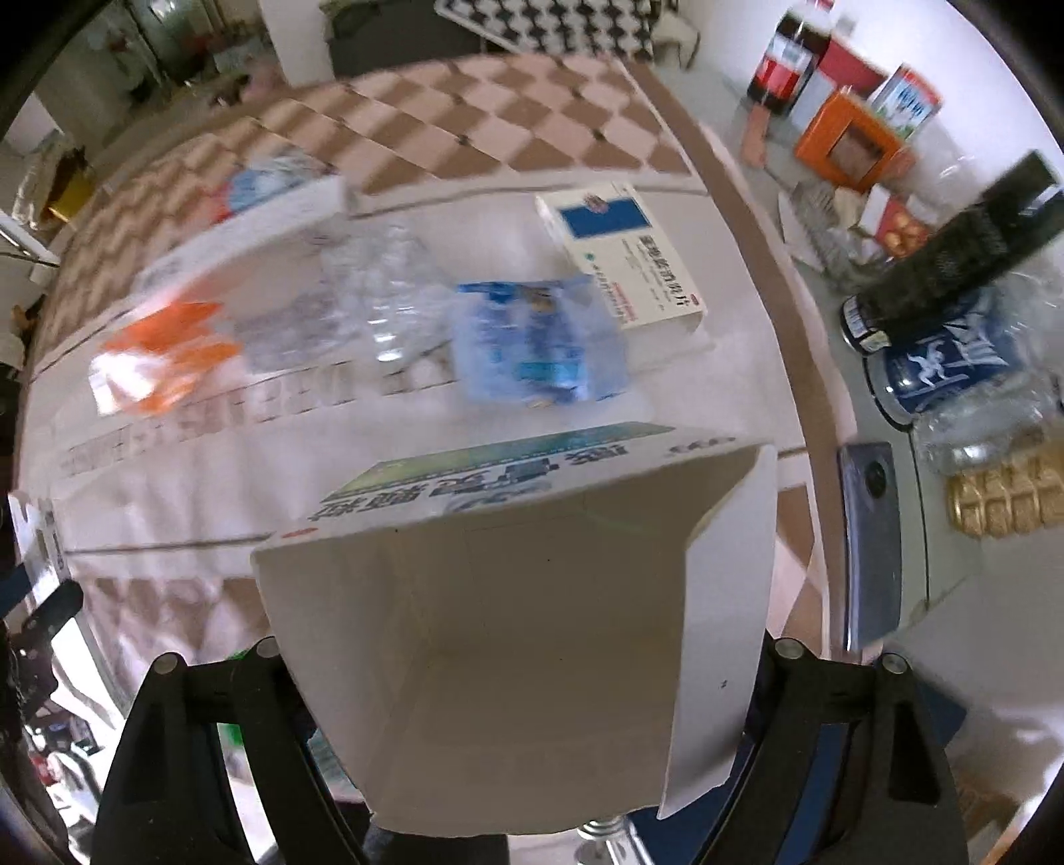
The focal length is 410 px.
how wide the blue wrapper at (539, 343) is? Tell me briefly.
The blue wrapper at (539, 343) is approximately 89 millimetres in width.
Range to the blue wrapper at (539, 343)? Tell me briefly.
The depth of the blue wrapper at (539, 343) is 190 millimetres.
